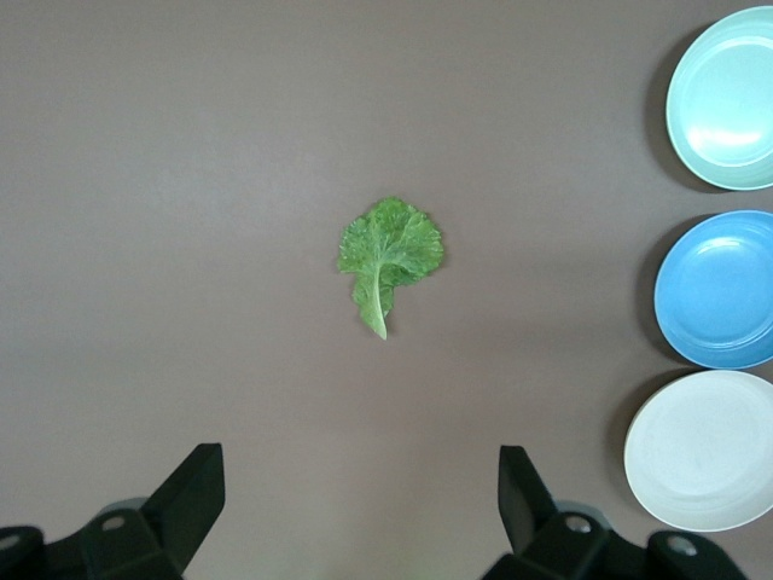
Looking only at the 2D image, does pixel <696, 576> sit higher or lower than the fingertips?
lower

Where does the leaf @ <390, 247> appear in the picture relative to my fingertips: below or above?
above

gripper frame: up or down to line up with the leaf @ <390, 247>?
up

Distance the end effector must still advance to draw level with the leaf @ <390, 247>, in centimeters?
42.2

